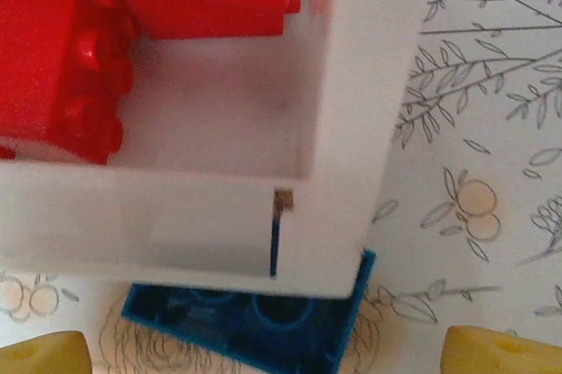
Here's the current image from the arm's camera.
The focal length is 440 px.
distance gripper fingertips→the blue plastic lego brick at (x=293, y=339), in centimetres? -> 0.7cm
